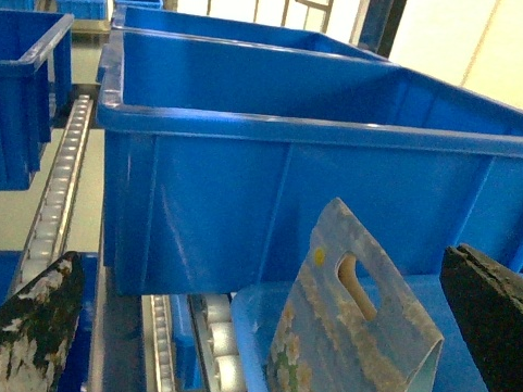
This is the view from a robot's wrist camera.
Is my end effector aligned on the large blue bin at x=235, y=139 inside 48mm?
no
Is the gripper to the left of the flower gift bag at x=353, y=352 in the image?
yes
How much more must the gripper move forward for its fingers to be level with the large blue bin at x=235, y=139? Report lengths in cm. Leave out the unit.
20.1
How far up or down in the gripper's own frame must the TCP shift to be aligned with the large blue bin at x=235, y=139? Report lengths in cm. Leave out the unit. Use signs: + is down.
7.1
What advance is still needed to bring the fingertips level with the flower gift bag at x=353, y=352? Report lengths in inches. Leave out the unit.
2.8
